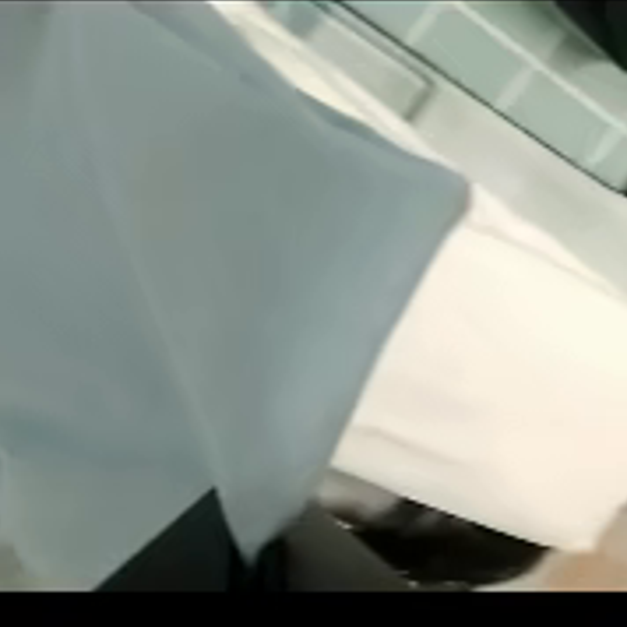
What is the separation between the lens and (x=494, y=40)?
0.373 m

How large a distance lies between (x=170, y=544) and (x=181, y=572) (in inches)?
0.51

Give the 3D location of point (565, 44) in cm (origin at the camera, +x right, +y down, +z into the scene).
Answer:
(11.1, -12.0, 37.7)

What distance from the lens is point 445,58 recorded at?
37.4 cm

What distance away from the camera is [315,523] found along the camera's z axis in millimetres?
161

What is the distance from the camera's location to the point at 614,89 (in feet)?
1.268

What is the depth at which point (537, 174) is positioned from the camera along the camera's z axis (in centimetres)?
39.8

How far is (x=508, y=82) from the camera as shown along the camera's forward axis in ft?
1.249

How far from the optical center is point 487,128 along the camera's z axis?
0.387m

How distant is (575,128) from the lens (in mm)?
391

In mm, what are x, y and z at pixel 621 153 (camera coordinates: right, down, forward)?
(144, -75, 397)

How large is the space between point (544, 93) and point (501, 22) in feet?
0.125

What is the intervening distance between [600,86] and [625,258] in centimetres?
8.6

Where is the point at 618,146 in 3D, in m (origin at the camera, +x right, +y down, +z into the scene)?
(0.142, -0.078, 0.396)

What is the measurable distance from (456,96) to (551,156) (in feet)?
0.181

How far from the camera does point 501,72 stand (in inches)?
14.92
